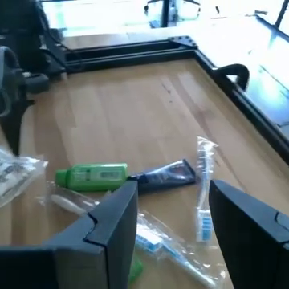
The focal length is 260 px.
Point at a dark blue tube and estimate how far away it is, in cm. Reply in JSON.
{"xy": [168, 174], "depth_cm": 36.5}
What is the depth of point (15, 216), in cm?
32.3
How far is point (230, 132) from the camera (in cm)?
45.5
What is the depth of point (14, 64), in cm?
25.7
